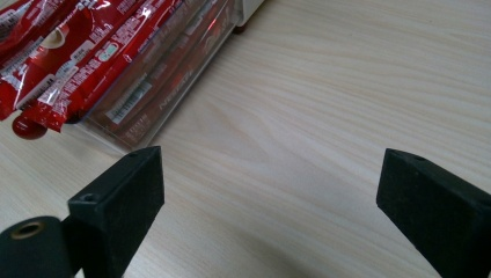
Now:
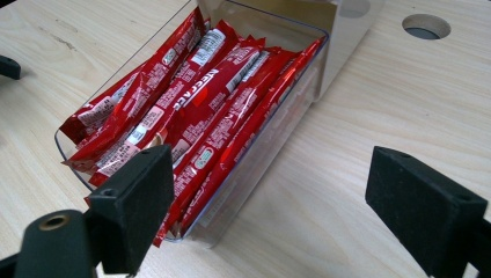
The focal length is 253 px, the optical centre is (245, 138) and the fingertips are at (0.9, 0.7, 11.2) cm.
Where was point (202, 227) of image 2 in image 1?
[113, 123]
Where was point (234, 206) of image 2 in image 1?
[157, 118]
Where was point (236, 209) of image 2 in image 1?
[160, 121]
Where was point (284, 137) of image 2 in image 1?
[206, 52]
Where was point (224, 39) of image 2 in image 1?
out of view
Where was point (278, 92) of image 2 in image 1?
out of view
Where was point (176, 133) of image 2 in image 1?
[82, 34]
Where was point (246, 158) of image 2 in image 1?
[152, 51]
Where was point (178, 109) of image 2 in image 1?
[81, 9]
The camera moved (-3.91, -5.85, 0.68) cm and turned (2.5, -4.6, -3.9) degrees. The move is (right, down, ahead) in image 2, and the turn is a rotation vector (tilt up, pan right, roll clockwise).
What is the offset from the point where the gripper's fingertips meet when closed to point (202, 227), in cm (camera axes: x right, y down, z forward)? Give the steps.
Same point in image 1: (113, 123)
Lens distortion: small
Without the rotation = (113, 123) rotated by (-2.5, 4.6, 3.9) degrees = (139, 126)
Parallax in y = 126 - 227 = -101 px
Pixels from centre = 126 - 138 = -12 px
Depth = (focal length * move down - pixels from centre * move ahead) / parallax = (253 * (-5.85) - (-12) * 0.68) / (-101) = (-1480.05 - (-8.16)) / (-101) = -1471.89 / (-101) = 14.6 cm
Right of the camera = (x - centre x) * depth / focal length = (202 - 245) * 14.6 / 253 = -2.5 cm
Down from the camera = (y - centre y) * depth / focal length = (227 - 138) * 14.6 / 253 = 5.1 cm
Offset = (right, down, depth) - fingertips = (-2.5, 5.1, 14.6) - (0.9, 0.7, 11.2) = (-3.4, 4.4, 3.4) cm
If I closed now, would that point be between the fingertips? no
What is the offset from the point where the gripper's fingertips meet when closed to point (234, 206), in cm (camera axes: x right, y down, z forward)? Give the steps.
Same point in image 1: (157, 118)
Lens distortion: small
Without the rotation = (157, 118) rotated by (-2.5, 4.6, 3.9) degrees = (181, 124)
Parallax in y = 124 - 206 = -82 px
Pixels from centre = 124 - 138 = -14 px
Depth = (focal length * move down - pixels from centre * move ahead) / parallax = (253 * (-5.85) - (-14) * 0.68) / (-82) = (-1480.05 - (-9.52)) / (-82) = -1470.53 / (-82) = 17.9 cm
Right of the camera = (x - centre x) * depth / focal length = (234 - 245) * 17.9 / 253 = -0.8 cm
Down from the camera = (y - centre y) * depth / focal length = (206 - 138) * 17.9 / 253 = 4.8 cm
Offset = (right, down, depth) - fingertips = (-0.8, 4.8, 17.9) - (0.9, 0.7, 11.2) = (-1.7, 4.1, 6.7) cm
If I closed now, would that point be between the fingertips? no
